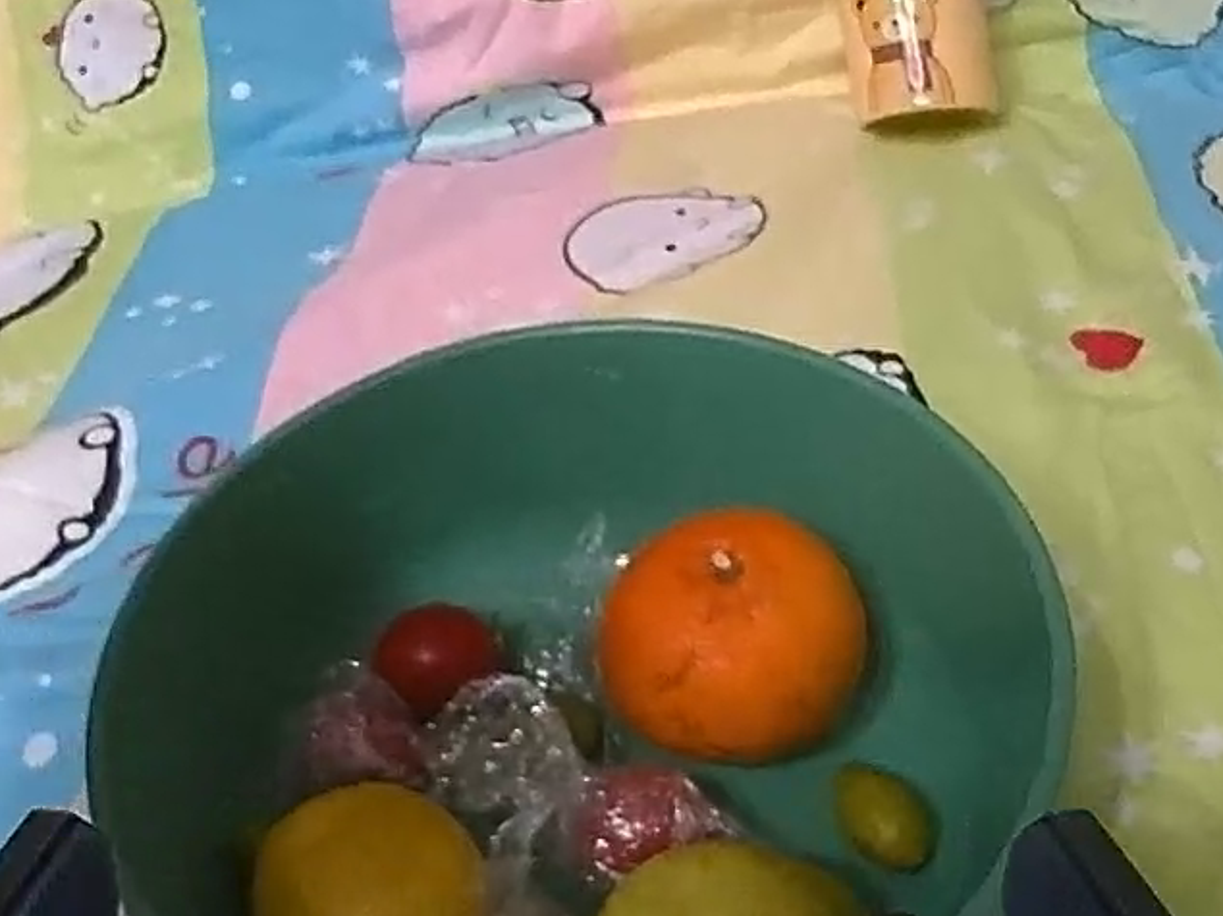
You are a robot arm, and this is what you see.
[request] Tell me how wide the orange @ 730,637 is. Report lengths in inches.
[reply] 2.6 inches
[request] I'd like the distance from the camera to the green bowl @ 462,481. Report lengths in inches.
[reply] 12.8 inches
